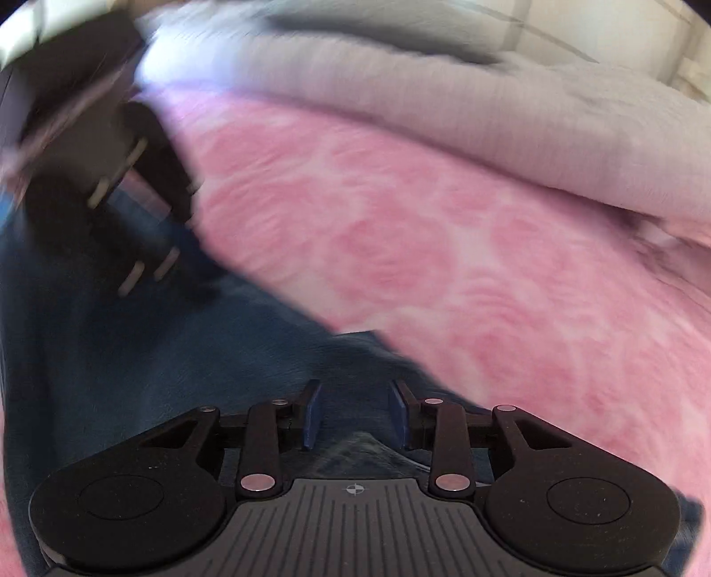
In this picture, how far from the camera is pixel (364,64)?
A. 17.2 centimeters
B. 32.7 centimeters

B

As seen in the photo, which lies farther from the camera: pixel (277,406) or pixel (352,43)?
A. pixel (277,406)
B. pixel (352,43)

B

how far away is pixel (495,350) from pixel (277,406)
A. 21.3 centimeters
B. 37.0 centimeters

A

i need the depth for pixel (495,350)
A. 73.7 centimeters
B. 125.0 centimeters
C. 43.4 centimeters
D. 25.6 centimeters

D

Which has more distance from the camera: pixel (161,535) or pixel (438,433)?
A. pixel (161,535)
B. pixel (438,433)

B

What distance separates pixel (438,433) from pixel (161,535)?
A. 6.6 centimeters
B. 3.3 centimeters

A

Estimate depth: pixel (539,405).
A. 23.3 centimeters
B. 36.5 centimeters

A

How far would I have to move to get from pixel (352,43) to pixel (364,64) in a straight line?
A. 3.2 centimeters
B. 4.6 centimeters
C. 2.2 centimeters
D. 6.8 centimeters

B

